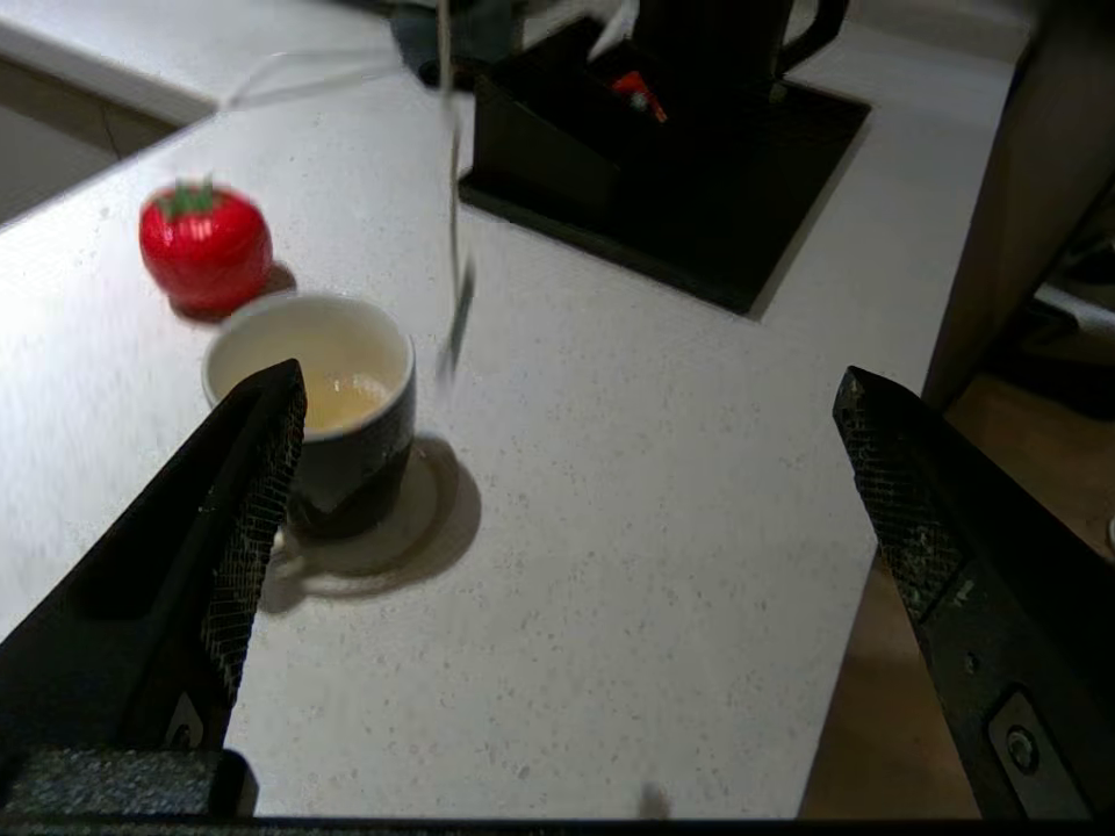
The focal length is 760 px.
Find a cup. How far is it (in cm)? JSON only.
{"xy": [354, 446], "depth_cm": 32.1}
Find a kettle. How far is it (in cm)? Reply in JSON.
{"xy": [712, 53], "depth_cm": 62.3}
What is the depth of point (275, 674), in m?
0.34
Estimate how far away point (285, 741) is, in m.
0.32
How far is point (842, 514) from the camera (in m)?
0.41
